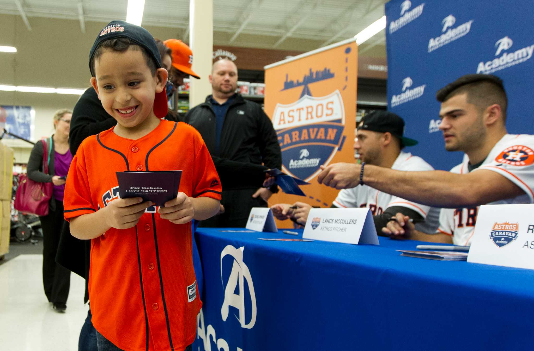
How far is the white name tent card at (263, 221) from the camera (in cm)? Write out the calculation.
Edge pixels: (245, 227), (276, 227)
Actual size ≈ 12.7 cm
Size in the image = 276 - 245 = 31 px
Focal length ≈ 410 px
Depth = focal length * actual size / size in the image = 410 * 12.7 / 31 = 168.0 cm
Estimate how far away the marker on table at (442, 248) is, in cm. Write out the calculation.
Edge pixels: (416, 246), (469, 248)
Actual size ≈ 13.5 cm
Size in the image = sqrt((469 - 416)^2 + (248 - 246)^2) = 53 px
Depth = focal length * actual size / size in the image = 410 * 13.5 / 53 = 104.4 cm
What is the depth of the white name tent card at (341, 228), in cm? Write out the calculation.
Edge pixels: (303, 232), (377, 234)
Actual size ≈ 20.9 cm
Size in the image = sqrt((377 - 303)^2 + (234 - 232)^2) = 74 px
Depth = focal length * actual size / size in the image = 410 * 20.9 / 74 = 115.8 cm
